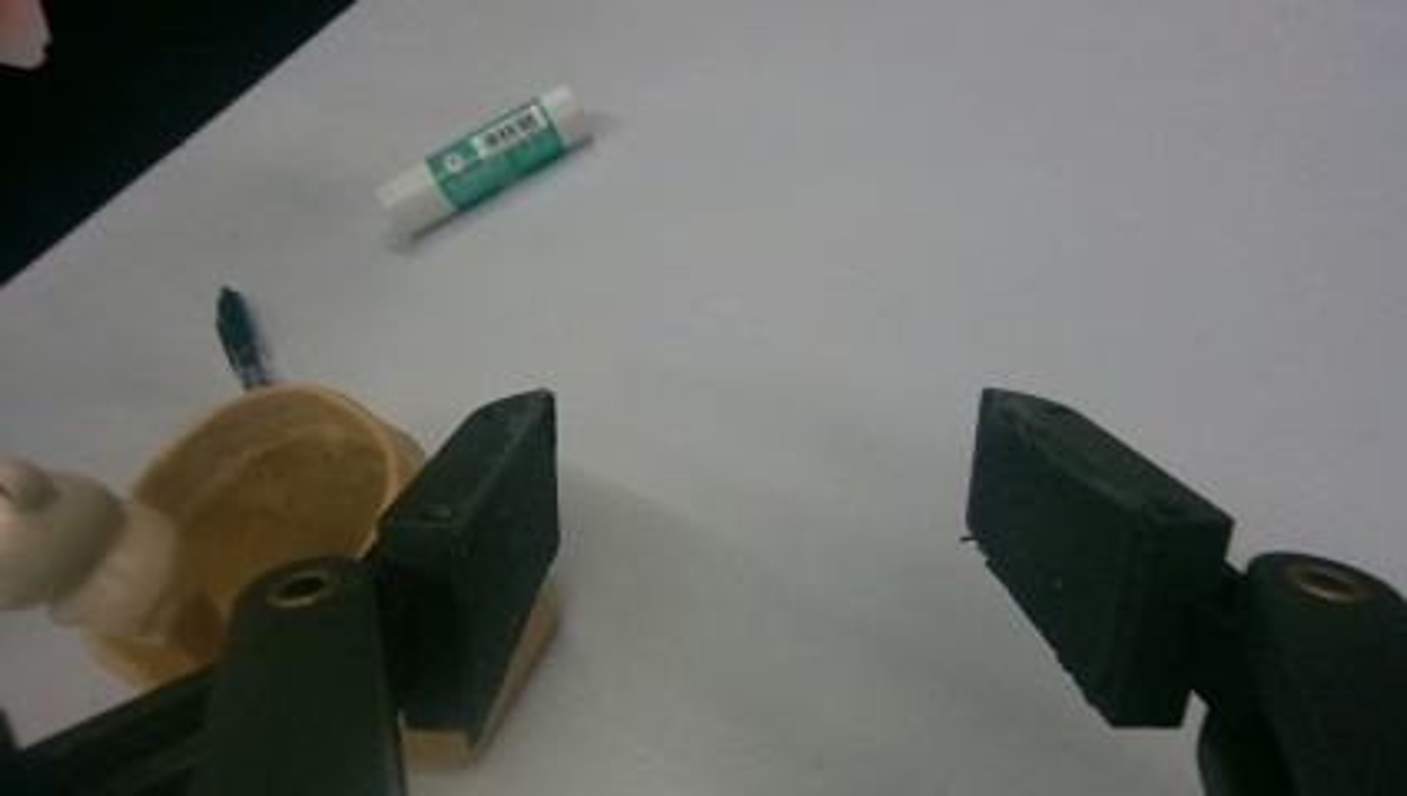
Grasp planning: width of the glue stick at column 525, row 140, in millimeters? Just about 26 mm.
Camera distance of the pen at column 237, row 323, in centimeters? Roughly 31.6 cm.
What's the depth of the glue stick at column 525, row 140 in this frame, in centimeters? Estimated at 31.1 cm.
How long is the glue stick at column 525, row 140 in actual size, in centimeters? About 9.2 cm, I think.
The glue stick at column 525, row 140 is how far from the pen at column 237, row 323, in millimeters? approx 151 mm
